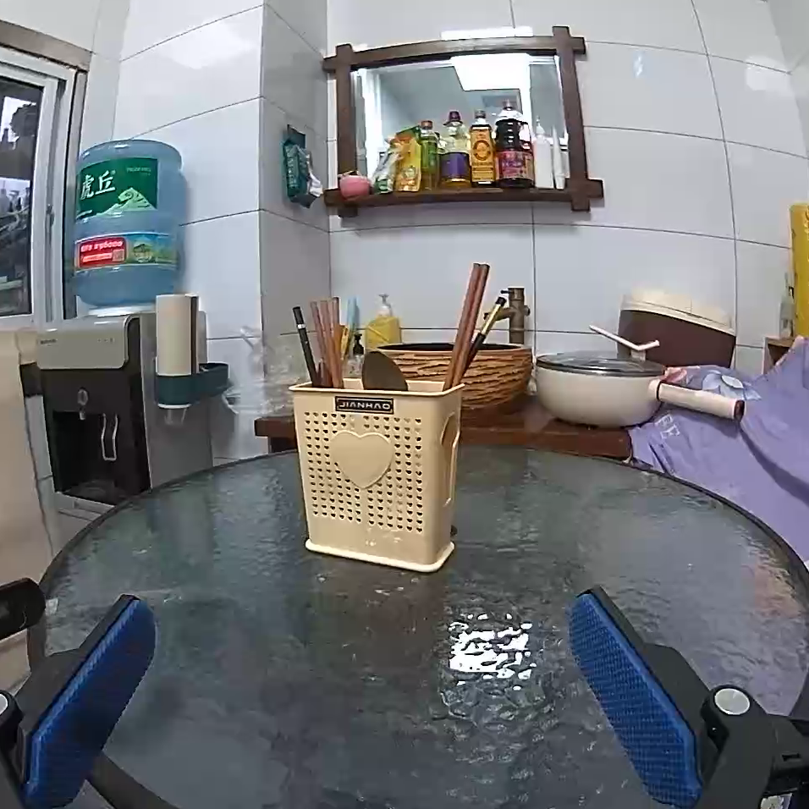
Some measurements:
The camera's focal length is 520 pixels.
- Working rightmost-first in the camera view, which should be grasped before the other, the spoon seen at (382, 372) or the blue jug seen at (128, 223)?
= the spoon
- To slide the blue jug seen at (128, 223) toward the spoon seen at (382, 372), which way should I push it, left or right, from the camera's view?
= right
- If you slide a sheet of paper up over the printed photo from its bottom edge, which of the blue jug seen at (128, 223) or the spoon seen at (382, 372) gets hidden first?
= the spoon
- With a depth crop keeping only points farther than some threshold, which of the blue jug seen at (128, 223) or the spoon seen at (382, 372) could be kept while the other is removed?
= the blue jug
